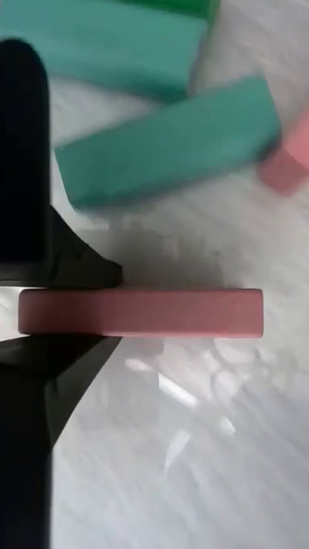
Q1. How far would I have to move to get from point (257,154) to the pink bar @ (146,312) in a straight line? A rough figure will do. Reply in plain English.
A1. ~3 inches

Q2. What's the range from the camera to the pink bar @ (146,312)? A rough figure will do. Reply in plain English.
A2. 3 inches, roughly.

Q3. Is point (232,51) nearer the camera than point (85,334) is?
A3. No

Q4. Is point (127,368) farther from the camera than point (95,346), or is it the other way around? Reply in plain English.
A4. Looks like point (127,368).

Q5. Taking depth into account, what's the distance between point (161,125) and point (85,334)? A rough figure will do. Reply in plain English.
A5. Roughly 3 inches in a straight line.

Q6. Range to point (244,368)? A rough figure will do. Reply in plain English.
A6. Depth: 4 inches.

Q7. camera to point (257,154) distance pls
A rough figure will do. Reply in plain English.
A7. Somewhere near 4 inches.

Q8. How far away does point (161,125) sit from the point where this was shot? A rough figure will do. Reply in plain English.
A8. 4 inches, roughly.

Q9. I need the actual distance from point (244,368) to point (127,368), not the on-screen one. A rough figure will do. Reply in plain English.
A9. I'd say 2 inches.

